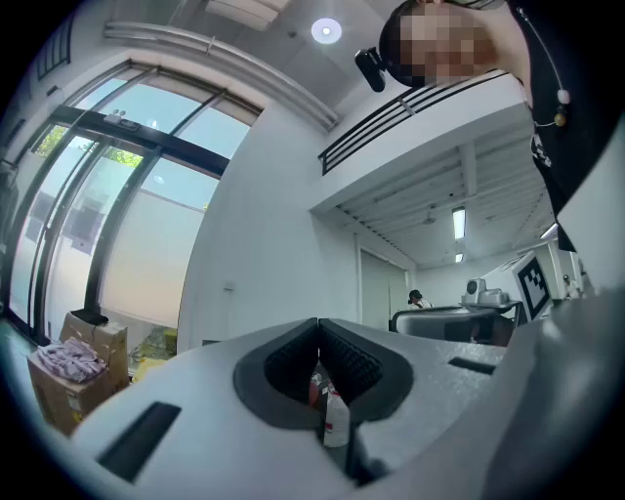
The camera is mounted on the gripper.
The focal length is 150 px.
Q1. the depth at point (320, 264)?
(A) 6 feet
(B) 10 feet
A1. (A) 6 feet

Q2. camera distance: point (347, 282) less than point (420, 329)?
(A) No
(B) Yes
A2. (A) No

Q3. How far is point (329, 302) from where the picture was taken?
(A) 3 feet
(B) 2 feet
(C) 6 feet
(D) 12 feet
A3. (C) 6 feet

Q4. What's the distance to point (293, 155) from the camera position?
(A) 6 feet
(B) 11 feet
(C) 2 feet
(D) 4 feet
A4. (A) 6 feet

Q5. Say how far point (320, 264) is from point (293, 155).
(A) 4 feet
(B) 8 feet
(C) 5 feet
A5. (C) 5 feet

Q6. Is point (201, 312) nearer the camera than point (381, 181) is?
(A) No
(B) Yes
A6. (B) Yes

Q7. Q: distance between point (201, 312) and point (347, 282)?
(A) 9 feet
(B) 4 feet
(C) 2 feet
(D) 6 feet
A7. (D) 6 feet

